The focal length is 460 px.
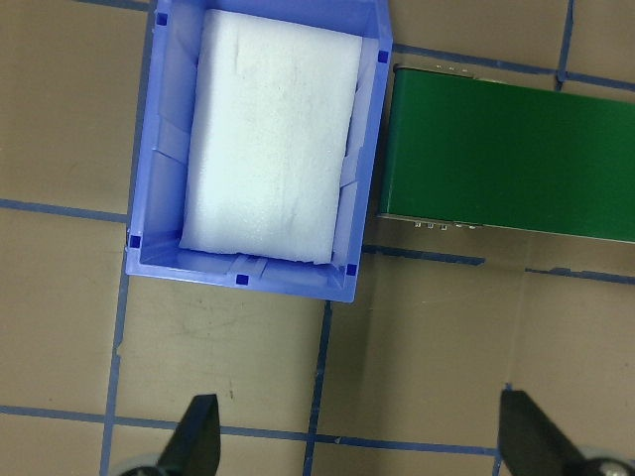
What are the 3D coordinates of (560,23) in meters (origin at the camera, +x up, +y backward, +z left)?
(0.261, -0.552, -0.289)

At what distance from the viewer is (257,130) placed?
0.50 meters

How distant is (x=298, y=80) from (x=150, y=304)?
306mm

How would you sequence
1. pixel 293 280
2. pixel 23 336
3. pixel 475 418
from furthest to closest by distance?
pixel 475 418
pixel 23 336
pixel 293 280

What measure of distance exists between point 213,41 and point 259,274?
263 mm

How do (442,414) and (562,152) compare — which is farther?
(442,414)

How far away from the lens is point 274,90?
0.50 m

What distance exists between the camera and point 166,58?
396 millimetres

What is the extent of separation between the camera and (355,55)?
1.657ft

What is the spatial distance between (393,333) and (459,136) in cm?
24.4

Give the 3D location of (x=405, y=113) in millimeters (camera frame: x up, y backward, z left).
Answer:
(130, -474, -88)

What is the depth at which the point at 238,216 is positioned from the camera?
0.51 metres

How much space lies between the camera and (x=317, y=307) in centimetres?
55.2

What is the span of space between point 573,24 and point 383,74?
1.031ft

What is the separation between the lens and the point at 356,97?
0.50 meters

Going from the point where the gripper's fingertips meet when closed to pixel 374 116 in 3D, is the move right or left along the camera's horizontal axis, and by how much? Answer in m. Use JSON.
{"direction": "right", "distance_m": 0.036}

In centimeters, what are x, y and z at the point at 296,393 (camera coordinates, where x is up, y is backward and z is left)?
(-18.6, -55.7, 2.9)

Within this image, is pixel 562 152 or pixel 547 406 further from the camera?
pixel 547 406

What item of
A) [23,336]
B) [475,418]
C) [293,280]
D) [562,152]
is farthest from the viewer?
[475,418]

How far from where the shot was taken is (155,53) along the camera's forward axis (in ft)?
1.27

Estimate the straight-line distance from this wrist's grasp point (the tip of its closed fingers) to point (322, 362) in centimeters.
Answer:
40.7

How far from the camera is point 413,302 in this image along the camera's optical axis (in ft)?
1.84

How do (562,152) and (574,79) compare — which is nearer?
(562,152)

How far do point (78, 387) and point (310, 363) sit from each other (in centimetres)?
27.2

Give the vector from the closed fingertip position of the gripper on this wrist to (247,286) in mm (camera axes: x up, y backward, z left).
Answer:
(17, -242, 76)

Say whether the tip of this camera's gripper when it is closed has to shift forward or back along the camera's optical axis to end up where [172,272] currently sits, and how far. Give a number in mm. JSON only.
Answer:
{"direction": "forward", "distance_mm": 238}

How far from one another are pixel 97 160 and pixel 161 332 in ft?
0.69
